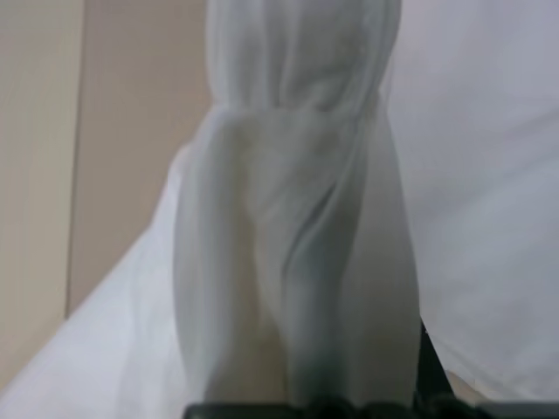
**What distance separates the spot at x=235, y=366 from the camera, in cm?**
Roughly 6.8 cm.

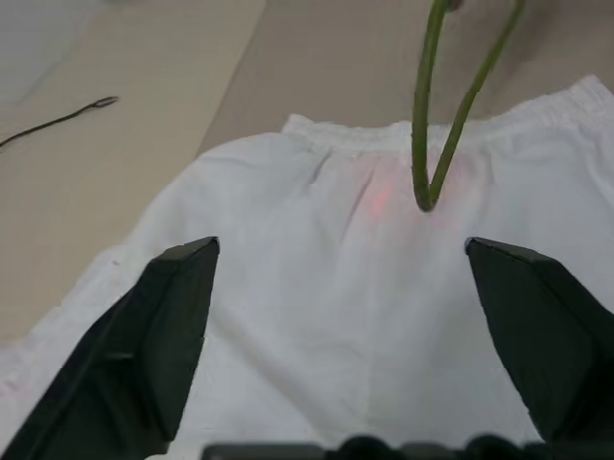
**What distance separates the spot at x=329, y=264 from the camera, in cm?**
Roughly 27.3 cm.

